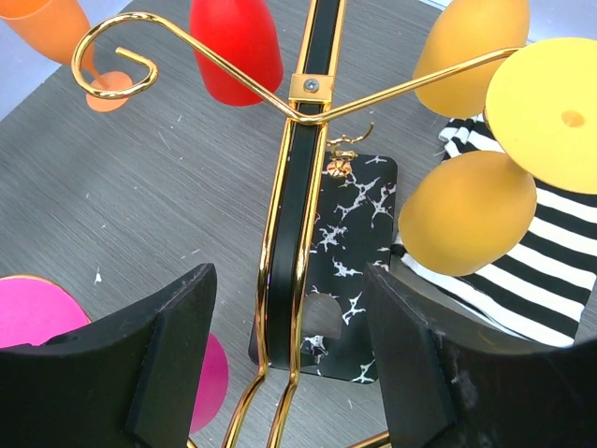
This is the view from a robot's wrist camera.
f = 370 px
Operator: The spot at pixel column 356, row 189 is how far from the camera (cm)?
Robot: 44.3 cm
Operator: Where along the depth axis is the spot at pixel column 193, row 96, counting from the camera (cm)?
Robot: 54.0 cm
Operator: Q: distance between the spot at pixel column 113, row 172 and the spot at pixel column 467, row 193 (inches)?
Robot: 18.2 in
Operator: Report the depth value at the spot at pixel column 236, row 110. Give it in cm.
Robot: 52.4 cm
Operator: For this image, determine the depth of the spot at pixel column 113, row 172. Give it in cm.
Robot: 50.8 cm
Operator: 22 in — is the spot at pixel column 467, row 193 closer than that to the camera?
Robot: yes
